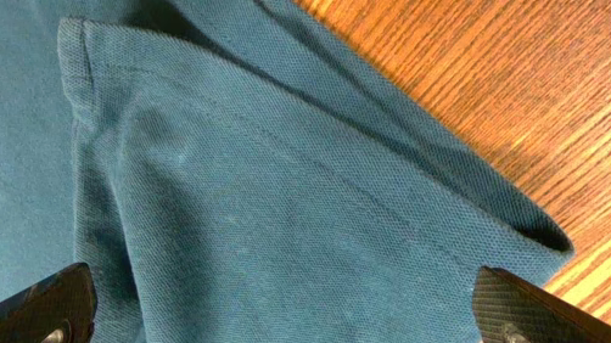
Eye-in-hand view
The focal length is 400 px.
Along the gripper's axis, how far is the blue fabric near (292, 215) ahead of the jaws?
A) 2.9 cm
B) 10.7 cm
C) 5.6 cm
C) 5.6 cm
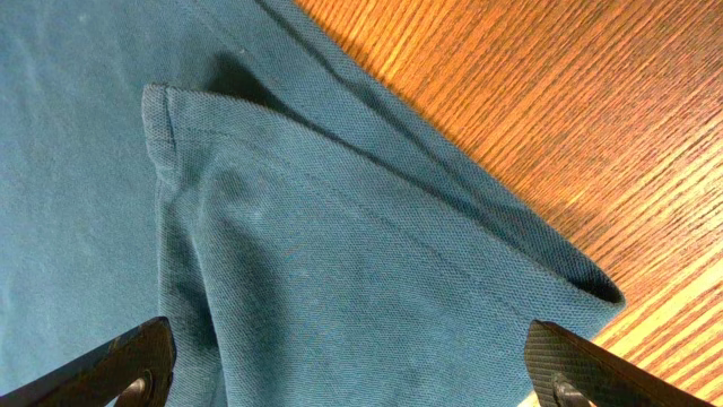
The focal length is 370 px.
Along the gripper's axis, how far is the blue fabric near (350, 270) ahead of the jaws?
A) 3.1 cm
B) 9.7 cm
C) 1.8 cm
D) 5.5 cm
D) 5.5 cm
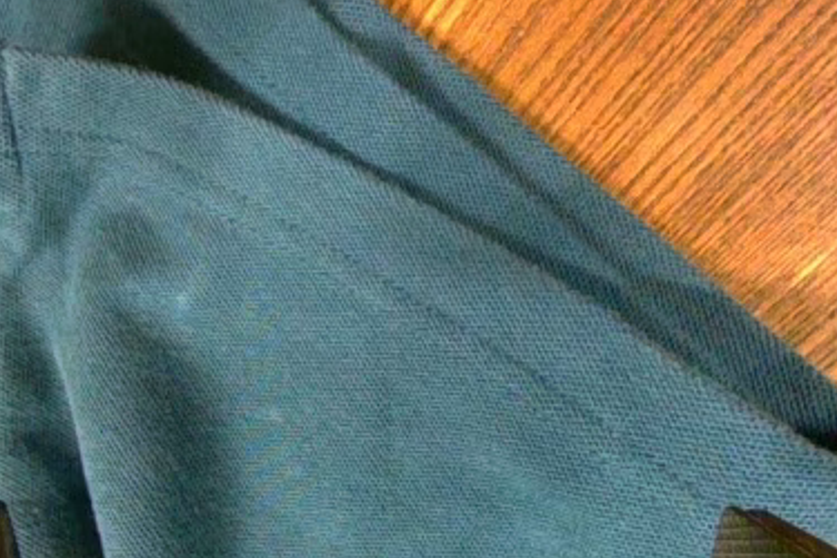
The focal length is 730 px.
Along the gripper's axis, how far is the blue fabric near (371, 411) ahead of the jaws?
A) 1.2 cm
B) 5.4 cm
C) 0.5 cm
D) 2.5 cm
B) 5.4 cm
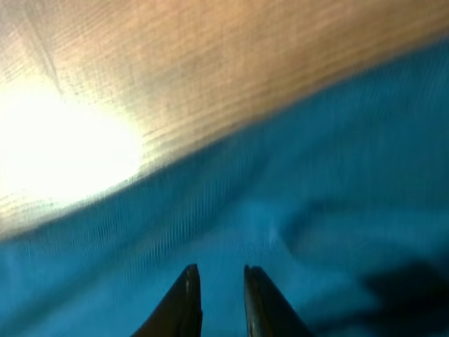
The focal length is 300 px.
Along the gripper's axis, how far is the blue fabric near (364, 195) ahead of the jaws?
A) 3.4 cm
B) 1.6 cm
A) 3.4 cm
